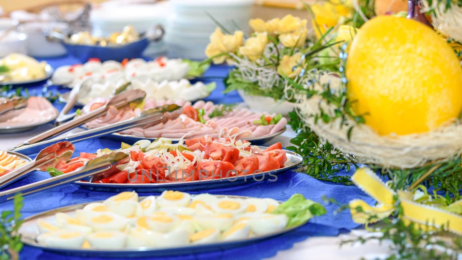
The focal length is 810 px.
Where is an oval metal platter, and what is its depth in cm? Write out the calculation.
Position in the image: (133, 253)
Edges: (21, 234), (300, 226)
Size in pixels = √((300 - 21)² + (234 - 226)²) = 279 px
Actual size ≈ 34.9 cm
Depth = focal length · actual size / size in pixels = 810 · 34.9 / 279 = 101.3 cm
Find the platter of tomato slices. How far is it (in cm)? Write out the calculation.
Position in the image: (187, 165)
Edges: (57, 172), (302, 159)
Size in pixels = √((302 - 57)² + (172 - 159)²) = 245 px
Actual size ≈ 37.7 cm
Depth = focal length · actual size / size in pixels = 810 · 37.7 / 245 = 124.6 cm
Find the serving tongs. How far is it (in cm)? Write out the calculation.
Position in the image: (114, 127)
Edges: (15, 151), (181, 108)
Size in pixels = √((181 - 15)² + (151 - 108)²) = 171 px
Actual size ≈ 30.5 cm
Depth = focal length · actual size / size in pixels = 810 · 30.5 / 171 = 144.5 cm
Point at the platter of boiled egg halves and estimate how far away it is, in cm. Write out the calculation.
Position in the image: (159, 224)
Edges: (19, 230), (311, 215)
Size in pixels = √((311 - 19)² + (230 - 215)²) = 292 px
Actual size ≈ 37.4 cm
Depth = focal length · actual size / size in pixels = 810 · 37.4 / 292 = 103.7 cm
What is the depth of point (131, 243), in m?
1.010
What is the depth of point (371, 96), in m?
1.066
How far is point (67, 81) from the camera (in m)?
2.042
